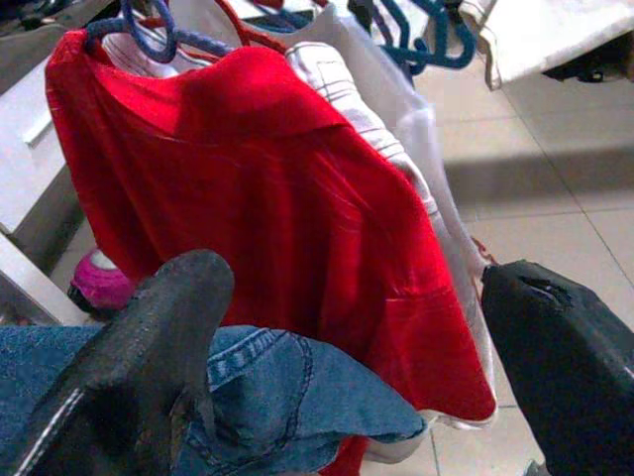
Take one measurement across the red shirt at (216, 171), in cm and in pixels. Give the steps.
Actual size: about 33.4 cm
Edges: (46, 89), (452, 285)
Apparent size = sqrt((452 - 46)^2 + (285 - 89)^2) = 451 px
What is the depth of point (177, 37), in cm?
23.8
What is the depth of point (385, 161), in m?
0.223
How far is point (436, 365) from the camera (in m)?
0.305
